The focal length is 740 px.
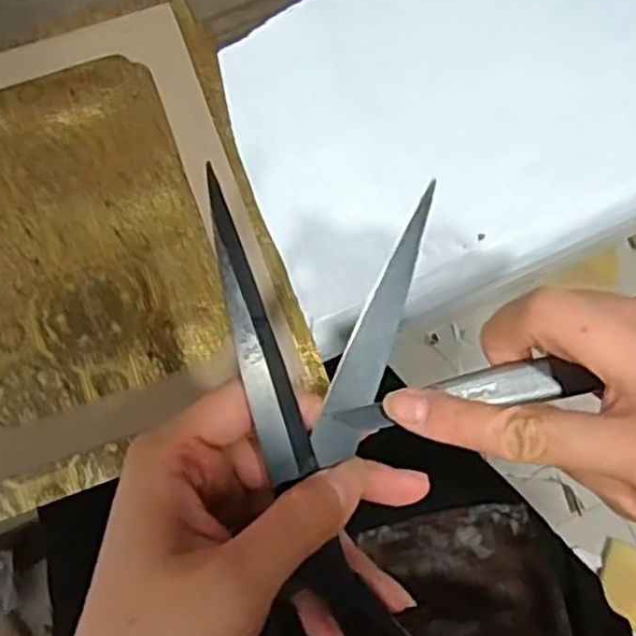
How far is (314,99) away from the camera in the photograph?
1.476ft

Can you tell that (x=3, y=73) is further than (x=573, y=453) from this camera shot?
Yes

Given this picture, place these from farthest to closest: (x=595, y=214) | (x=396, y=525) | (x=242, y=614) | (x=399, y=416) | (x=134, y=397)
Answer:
(x=396, y=525) > (x=595, y=214) > (x=134, y=397) > (x=399, y=416) > (x=242, y=614)

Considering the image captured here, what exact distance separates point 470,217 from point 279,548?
26.4 centimetres

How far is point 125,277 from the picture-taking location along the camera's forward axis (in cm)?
41.9

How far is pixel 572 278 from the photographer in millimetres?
1170

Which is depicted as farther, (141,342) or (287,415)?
(141,342)

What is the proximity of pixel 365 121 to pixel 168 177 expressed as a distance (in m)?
0.12

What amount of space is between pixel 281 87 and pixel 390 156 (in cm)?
7.9

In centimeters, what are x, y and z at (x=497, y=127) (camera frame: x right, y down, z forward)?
(10.7, -11.5, 45.4)

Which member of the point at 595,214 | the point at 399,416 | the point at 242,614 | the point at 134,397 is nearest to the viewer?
the point at 242,614

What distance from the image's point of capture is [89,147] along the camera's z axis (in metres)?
0.44

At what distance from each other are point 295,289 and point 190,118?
124 millimetres

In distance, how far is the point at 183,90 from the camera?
445mm

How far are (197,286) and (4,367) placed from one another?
0.12 m

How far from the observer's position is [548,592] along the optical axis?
487 mm

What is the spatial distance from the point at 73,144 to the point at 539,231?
282 millimetres

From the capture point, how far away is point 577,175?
1.482 feet

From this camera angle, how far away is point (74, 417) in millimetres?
398

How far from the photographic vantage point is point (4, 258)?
0.42 metres

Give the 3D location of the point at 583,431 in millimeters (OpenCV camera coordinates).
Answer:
(82, 35, 237)

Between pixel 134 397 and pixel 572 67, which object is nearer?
pixel 134 397

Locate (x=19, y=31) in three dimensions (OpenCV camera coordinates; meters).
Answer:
(-0.188, -0.181, 0.452)
